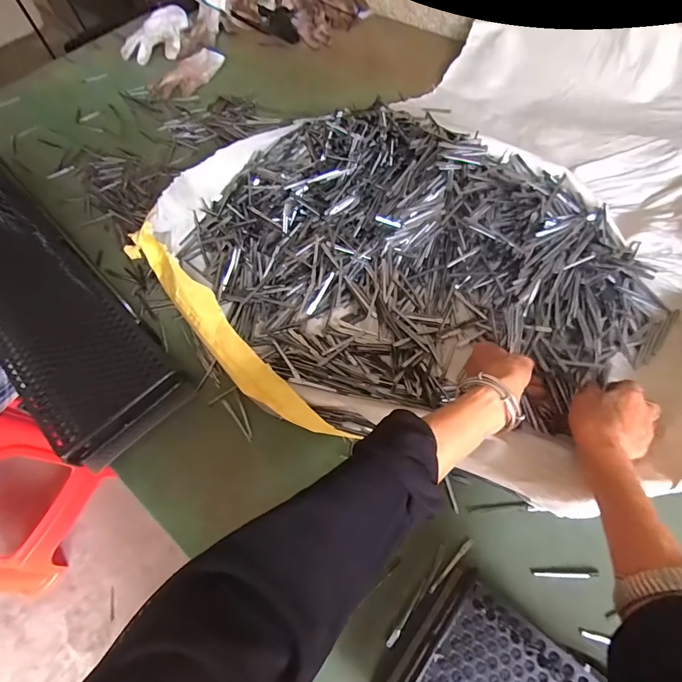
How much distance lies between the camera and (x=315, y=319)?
55.6 cm

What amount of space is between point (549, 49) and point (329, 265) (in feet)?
2.096

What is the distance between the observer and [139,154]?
2.464ft

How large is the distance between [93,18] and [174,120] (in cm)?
104.2

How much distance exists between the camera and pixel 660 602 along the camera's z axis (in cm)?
25.3

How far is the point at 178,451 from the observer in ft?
1.610

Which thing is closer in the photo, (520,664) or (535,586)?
(520,664)

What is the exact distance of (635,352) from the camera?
50.3 centimetres

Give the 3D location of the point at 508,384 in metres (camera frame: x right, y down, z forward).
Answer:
(0.157, 0.041, 0.366)

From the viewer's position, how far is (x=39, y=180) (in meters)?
0.788

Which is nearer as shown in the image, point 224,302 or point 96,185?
point 224,302

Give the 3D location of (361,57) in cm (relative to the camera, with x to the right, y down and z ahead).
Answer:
(4.6, -63.8, 87.6)

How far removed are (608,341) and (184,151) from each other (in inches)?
30.64

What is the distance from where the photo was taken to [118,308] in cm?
49.8

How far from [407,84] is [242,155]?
1.447 feet

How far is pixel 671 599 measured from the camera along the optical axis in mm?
251

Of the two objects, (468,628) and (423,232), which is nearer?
(468,628)

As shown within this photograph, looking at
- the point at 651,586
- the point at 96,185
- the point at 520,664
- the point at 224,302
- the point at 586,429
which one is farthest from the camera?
the point at 96,185

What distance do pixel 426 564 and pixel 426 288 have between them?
0.346 m

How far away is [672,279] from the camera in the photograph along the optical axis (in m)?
0.505

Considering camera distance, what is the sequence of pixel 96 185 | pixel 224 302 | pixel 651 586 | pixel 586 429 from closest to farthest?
1. pixel 651 586
2. pixel 586 429
3. pixel 224 302
4. pixel 96 185

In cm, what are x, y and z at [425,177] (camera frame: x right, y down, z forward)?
(12.7, -24.4, 58.3)

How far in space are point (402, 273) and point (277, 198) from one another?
0.236 m
